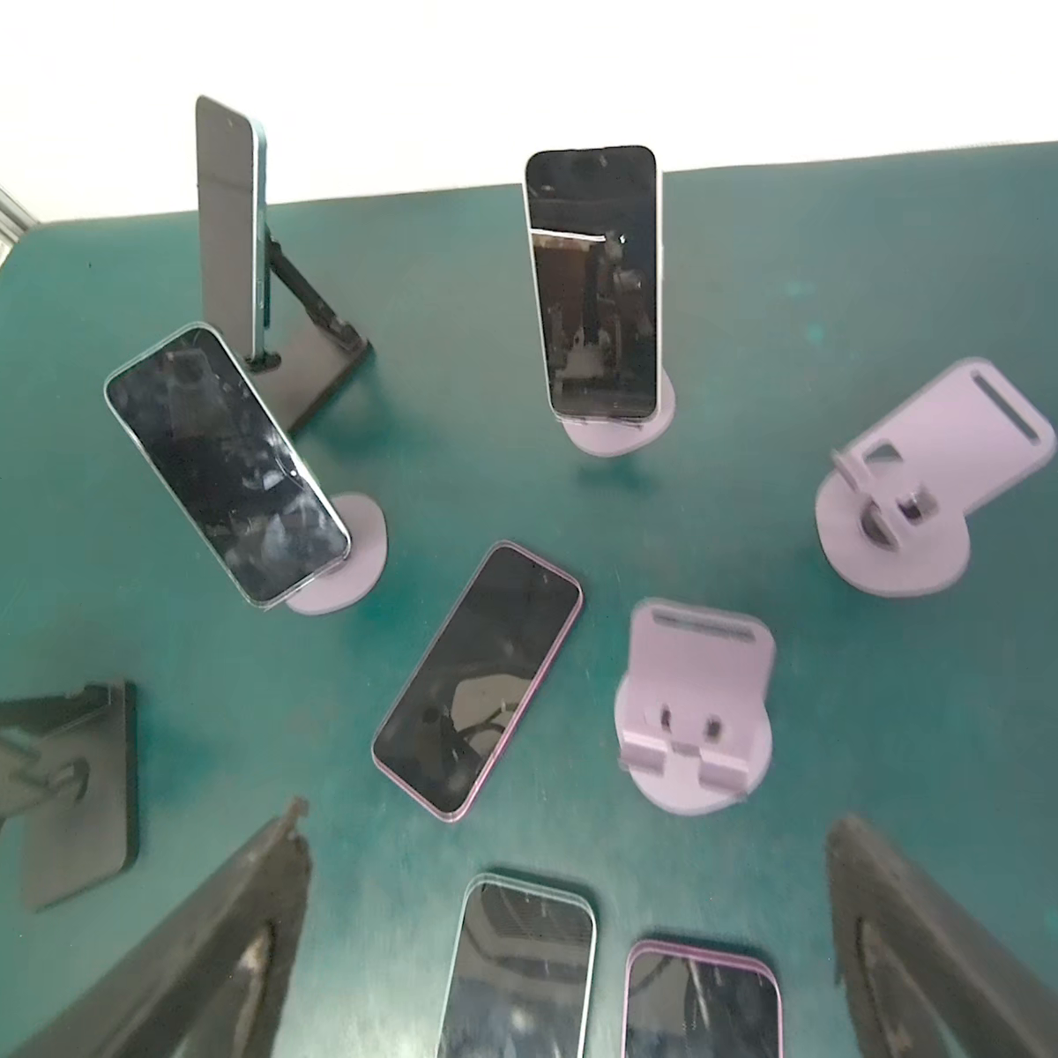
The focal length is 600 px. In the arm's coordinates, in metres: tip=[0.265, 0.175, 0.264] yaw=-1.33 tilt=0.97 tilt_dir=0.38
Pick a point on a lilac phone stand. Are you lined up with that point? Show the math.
Lilac phone stand: pixel (968, 438)
Spot straight below the gripper: (652, 845)
Offset right in the image ~ 0.169 m
Offset up in the image ~ 0.161 m
Image right, in the arm's axes = (cos(yaw), sin(yaw)) = (cos(-1.33), sin(-1.33)) = (0.238, -0.971)
Image up, in the arm's axes = (-sin(yaw), cos(yaw)) = (0.971, 0.238)
Move = offset right * image right + offset up * image up = 0.169 * (0.238, -0.971) + 0.161 * (0.971, 0.238) = (0.197, -0.126) m
Target = tip + move = (0.265, 0.175) + (0.197, -0.126) = (0.462, 0.049) m
Distance to move = sqrt(0.197**2 + (-0.126)**2) = 0.234 m
Lined up (within 0.02 m)? 0.234 >= 0.02, so no
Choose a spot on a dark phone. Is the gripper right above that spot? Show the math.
Dark phone: pixel (592, 192)
Spot straight below the gripper: (652, 845)
Offset right in the image ~ 0.001 m
Offset up in the image ~ 0.273 m
Image right, in the arm's axes = (cos(yaw), sin(yaw)) = (cos(-1.33), sin(-1.33)) = (0.238, -0.971)
Image up, in the arm's axes = (-sin(yaw), cos(yaw)) = (0.971, 0.238)
Move = offset right * image right + offset up * image up = 0.001 * (0.238, -0.971) + 0.273 * (0.971, 0.238) = (0.265, 0.064) m
Target = tip + move = (0.265, 0.175) + (0.265, 0.064) = (0.530, 0.239) m
Distance to move = sqrt(0.265**2 + 0.064**2) = 0.273 m
Lined up (within 0.02 m)? 0.273 >= 0.02, so no
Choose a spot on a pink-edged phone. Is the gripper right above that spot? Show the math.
Pink-edged phone: pixel (704, 1001)
Spot straight below the gripper: (652, 845)
Offset right in the image ~ 0.020 m
Offset up in the image ~ -0.062 m
Image right, in the arm's axes = (cos(yaw), sin(yaw)) = (cos(-1.33), sin(-1.33)) = (0.238, -0.971)
Image up, in the arm's axes = (-sin(yaw), cos(yaw)) = (0.971, 0.238)
Move = offset right * image right + offset up * image up = 0.020 * (0.238, -0.971) + (-0.062) * (0.971, 0.238) = (-0.055, -0.034) m
Target = tip + move = (0.265, 0.175) + (-0.055, -0.034) = (0.210, 0.141) m
Distance to move = sqrt((-0.055)**2 + (-0.034)**2) = 0.065 m
Lined up (within 0.02 m)? 0.065 >= 0.02, so no
